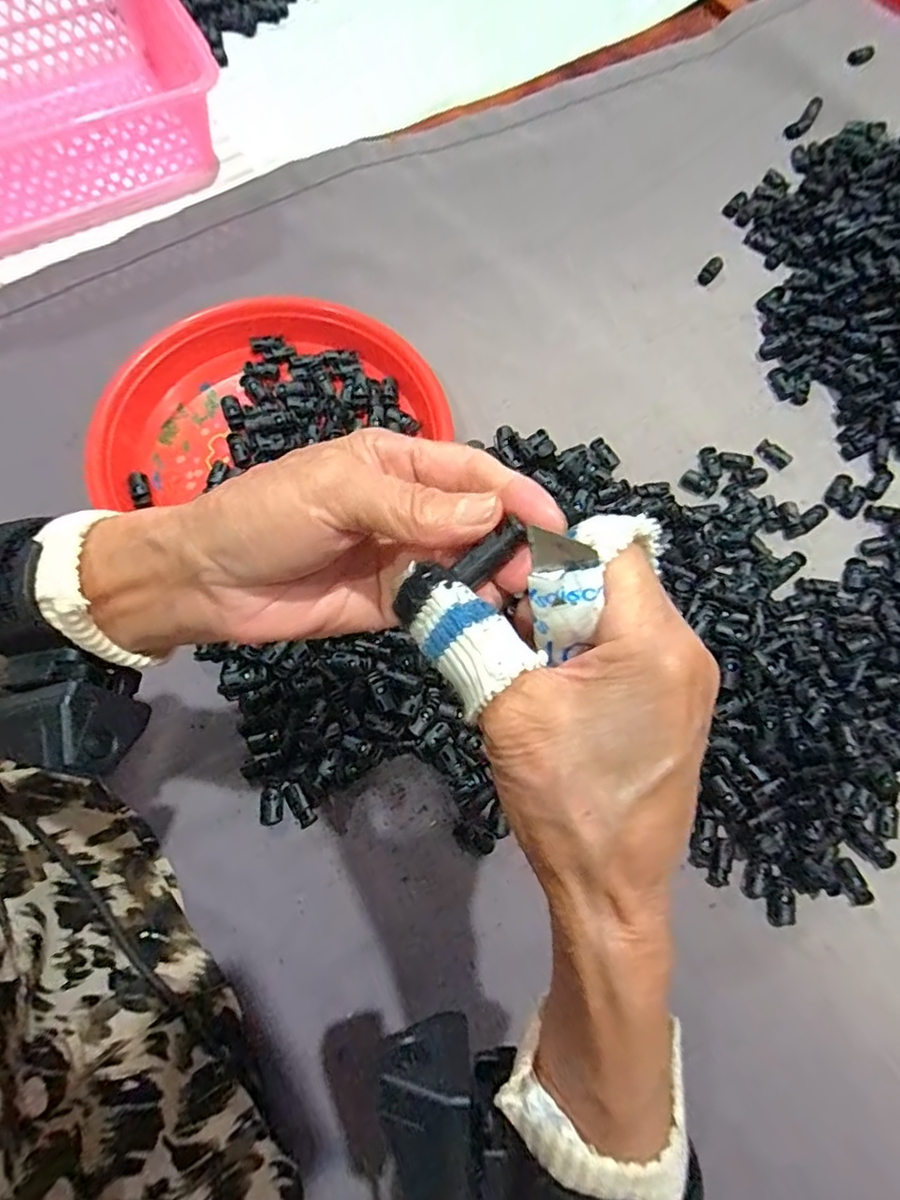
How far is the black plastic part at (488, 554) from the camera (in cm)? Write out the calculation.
Endpoints: (459, 582), (525, 527)
Real size: about 2.6 cm
Apparent size = sqrt((525 - 459)^2 + (582 - 527)^2) = 86 px
Focal length: about 570 px
Depth = focal length * real size / apparent size = 570 * 2.6 / 86 = 17.2 cm
